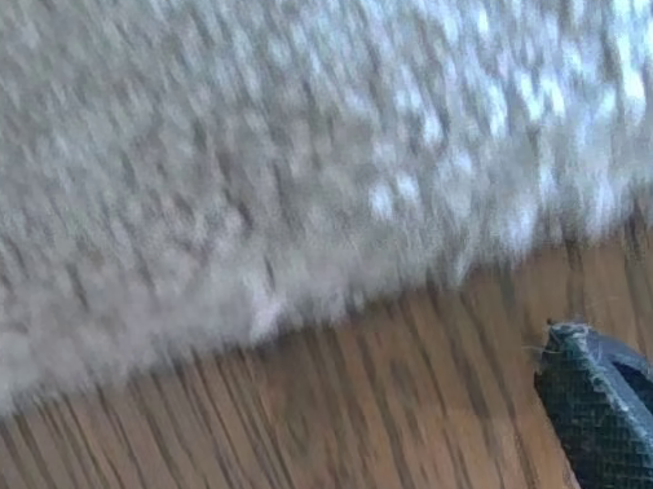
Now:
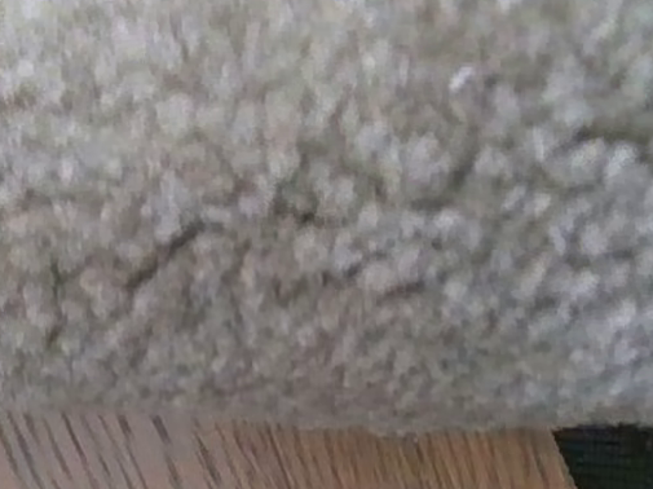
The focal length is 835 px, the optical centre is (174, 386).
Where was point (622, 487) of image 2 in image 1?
on the gripper
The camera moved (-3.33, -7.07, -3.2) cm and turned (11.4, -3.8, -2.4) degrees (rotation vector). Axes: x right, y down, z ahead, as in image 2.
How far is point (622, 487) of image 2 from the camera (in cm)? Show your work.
Same point in image 1: it moves with the camera, so can't triangulate
Estimated depth ≈ 9.2 cm
